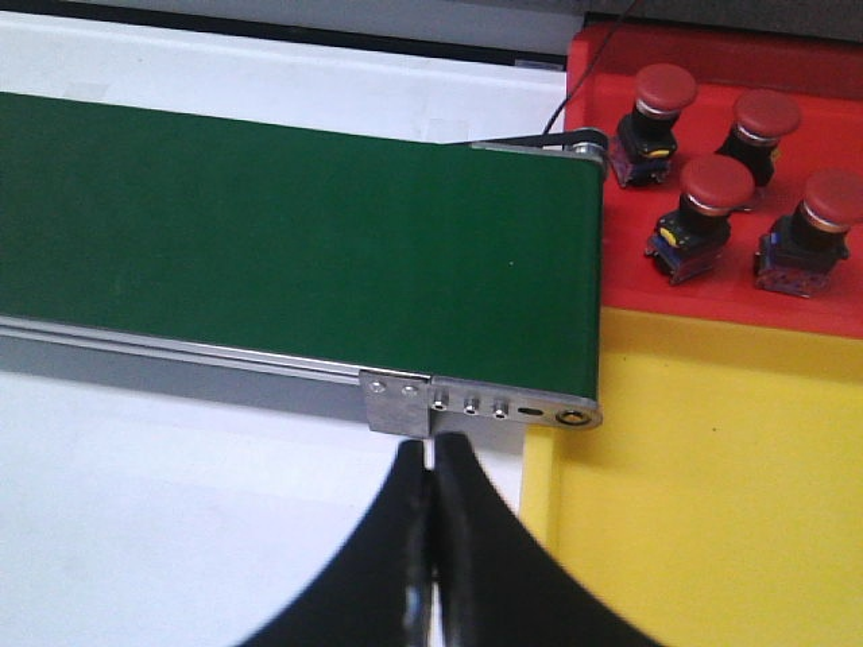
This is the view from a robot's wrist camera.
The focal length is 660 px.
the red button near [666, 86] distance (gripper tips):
14.0 in.
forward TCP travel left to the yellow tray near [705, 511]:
7.3 in.
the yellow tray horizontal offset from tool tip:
5.4 in to the right.
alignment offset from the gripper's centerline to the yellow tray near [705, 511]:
5.4 in to the right and 5.7 in down.
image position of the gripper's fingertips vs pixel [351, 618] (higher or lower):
Higher.
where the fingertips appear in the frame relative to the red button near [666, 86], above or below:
Below.
